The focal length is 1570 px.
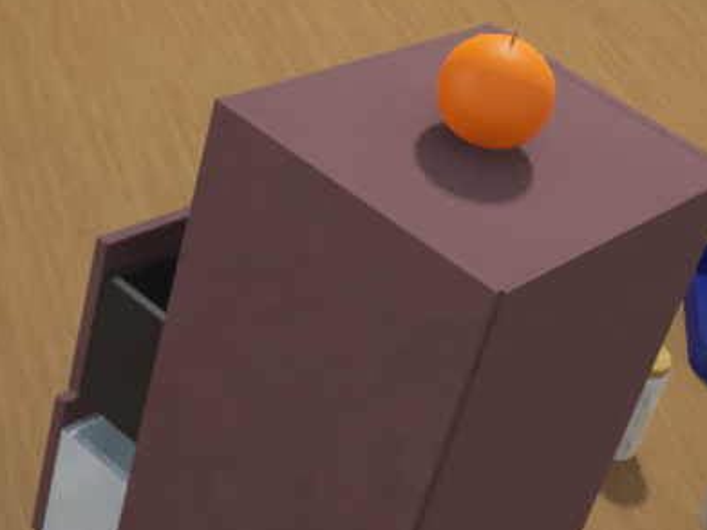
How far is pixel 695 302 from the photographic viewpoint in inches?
76.51

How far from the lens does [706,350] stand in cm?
185.8

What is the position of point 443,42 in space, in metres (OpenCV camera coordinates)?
(0.072, -0.177, 1.244)

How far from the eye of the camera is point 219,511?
1.20 metres

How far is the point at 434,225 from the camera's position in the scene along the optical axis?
100.9cm

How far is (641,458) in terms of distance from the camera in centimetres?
171.3

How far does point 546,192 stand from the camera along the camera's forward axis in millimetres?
1082

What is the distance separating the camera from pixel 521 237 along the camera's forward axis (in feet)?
3.35

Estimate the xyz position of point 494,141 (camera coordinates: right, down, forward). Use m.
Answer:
(0.098, -0.085, 1.085)

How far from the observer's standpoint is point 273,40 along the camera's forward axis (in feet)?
7.67

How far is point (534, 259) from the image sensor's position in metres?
1.00

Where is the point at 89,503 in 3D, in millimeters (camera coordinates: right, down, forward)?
(-218, 199, 1340)
